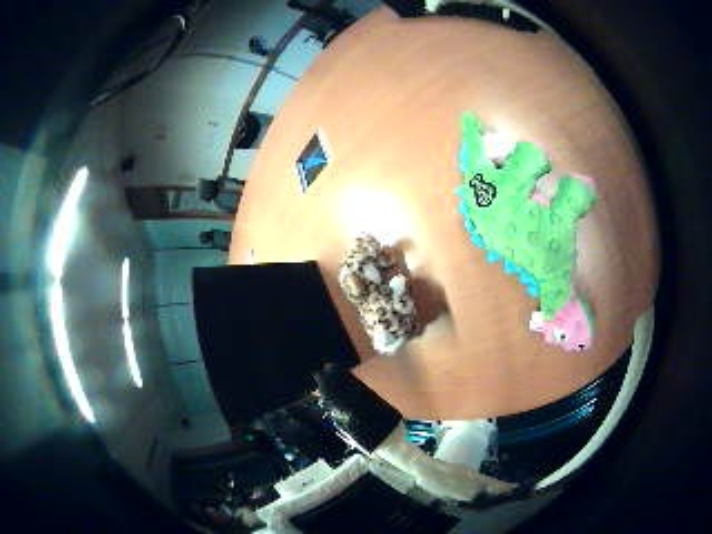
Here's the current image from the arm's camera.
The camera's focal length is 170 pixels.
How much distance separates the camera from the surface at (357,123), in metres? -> 0.307 m
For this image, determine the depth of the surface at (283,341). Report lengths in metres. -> 0.261 m
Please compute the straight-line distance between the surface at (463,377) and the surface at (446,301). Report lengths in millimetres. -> 123 mm
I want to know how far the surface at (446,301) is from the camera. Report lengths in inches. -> 8.4 in
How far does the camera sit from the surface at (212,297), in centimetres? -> 22.3 cm
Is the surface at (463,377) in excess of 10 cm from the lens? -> yes
